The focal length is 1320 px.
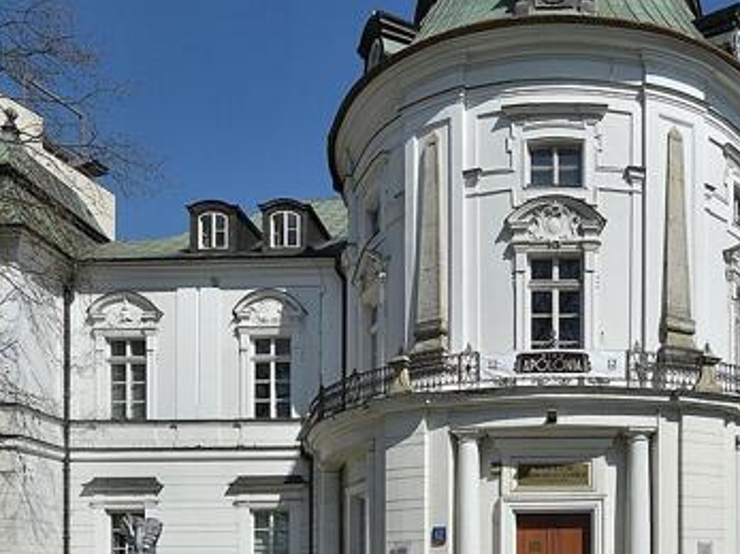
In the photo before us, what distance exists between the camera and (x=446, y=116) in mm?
27920

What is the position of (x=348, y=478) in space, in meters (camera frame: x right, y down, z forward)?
(-0.45, 4.67, 31.09)

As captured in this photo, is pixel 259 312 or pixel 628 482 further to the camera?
pixel 259 312

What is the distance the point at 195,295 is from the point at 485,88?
44.9 ft

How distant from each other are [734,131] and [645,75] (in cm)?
335

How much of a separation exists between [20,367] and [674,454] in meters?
18.3

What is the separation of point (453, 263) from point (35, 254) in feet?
46.2

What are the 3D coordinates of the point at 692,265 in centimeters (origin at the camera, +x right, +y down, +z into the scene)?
(667, -23, 2678)

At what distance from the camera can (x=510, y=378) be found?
2606 cm

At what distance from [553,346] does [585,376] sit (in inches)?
44.1

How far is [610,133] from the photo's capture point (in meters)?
27.1

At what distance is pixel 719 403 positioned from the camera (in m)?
25.4

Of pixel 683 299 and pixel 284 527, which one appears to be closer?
pixel 683 299

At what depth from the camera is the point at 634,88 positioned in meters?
27.1

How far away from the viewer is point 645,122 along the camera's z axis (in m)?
26.9

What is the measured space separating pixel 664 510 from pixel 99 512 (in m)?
18.0

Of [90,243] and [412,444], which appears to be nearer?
[412,444]

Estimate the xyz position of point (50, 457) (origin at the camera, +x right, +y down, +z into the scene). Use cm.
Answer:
(-838, 476, 3674)

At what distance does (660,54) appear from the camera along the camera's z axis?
27096 millimetres

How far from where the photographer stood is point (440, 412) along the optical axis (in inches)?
1022

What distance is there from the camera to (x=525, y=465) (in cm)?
2589
